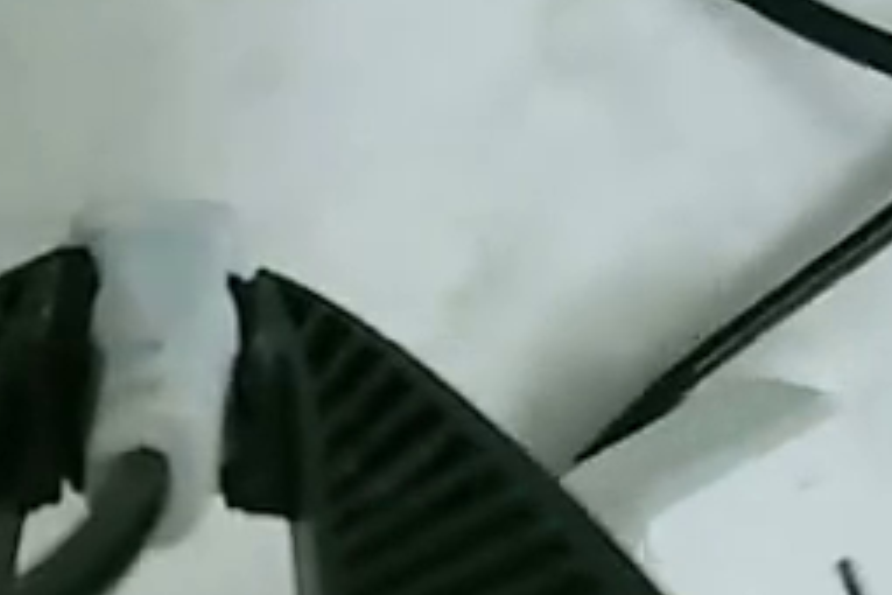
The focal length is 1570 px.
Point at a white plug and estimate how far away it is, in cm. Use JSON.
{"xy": [155, 344], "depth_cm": 12.6}
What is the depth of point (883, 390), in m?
0.192
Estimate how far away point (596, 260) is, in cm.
19.1
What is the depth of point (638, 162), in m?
0.195
